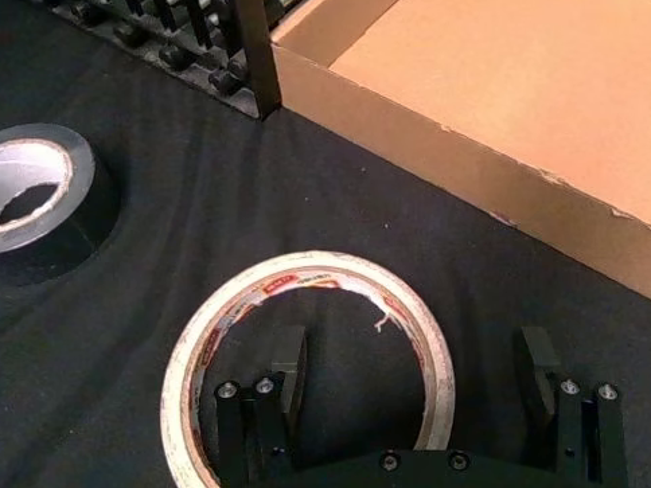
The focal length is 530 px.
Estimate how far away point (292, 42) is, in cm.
23.2
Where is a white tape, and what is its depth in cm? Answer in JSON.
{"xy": [279, 276], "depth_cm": 19.6}
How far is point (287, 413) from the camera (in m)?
0.150
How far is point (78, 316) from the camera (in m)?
0.190
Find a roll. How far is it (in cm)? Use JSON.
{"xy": [49, 233], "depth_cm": 18.4}
